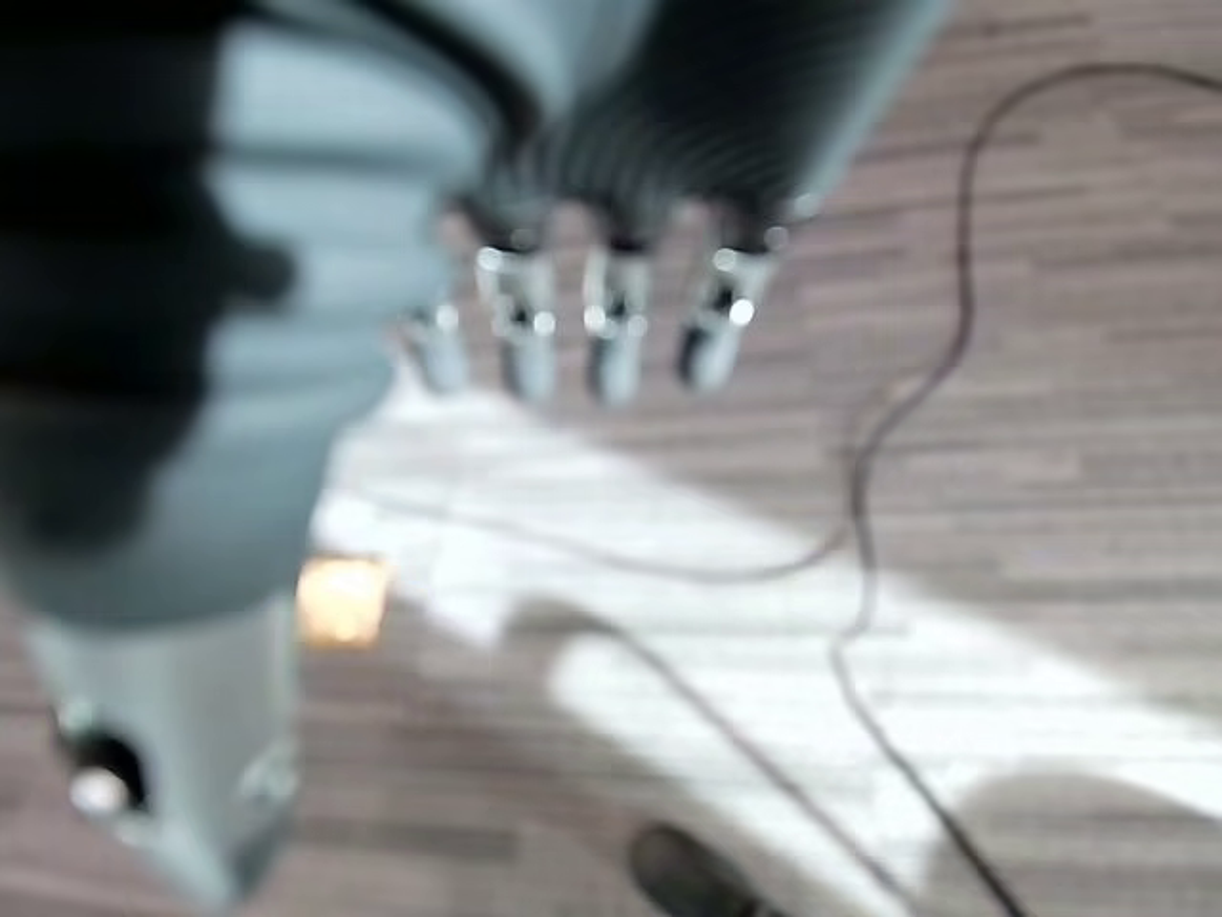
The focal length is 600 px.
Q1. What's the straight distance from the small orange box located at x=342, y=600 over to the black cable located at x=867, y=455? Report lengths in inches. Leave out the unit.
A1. 21.2

